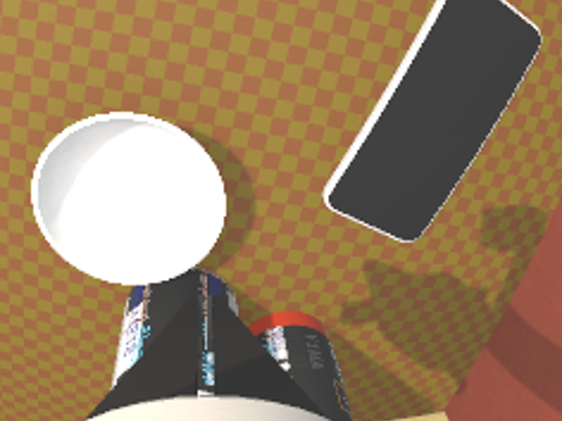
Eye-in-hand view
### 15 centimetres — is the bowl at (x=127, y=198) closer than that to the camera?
No

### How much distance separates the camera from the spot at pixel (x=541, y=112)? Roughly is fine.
31 centimetres

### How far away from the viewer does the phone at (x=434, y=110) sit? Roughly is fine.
29 centimetres

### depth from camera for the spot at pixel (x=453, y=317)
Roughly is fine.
39 centimetres

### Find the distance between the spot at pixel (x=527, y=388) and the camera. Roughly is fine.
61 centimetres

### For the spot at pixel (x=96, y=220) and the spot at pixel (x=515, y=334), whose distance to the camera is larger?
The spot at pixel (x=515, y=334)

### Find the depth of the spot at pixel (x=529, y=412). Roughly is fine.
59 centimetres

